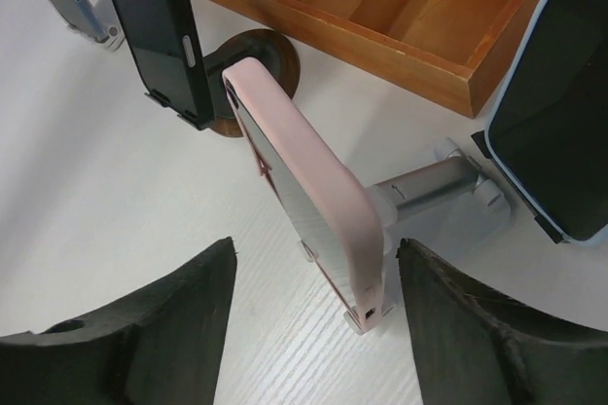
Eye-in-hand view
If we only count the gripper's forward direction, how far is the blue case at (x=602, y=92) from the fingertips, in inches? Estimated 1.5 inches.
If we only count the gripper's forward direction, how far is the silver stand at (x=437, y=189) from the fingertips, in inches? Estimated 2.1 inches.
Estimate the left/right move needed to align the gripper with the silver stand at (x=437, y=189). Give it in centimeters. Estimate: 5.9 centimeters right.
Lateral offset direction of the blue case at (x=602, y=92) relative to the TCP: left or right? I'm going with right.
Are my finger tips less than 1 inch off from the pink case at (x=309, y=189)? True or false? False
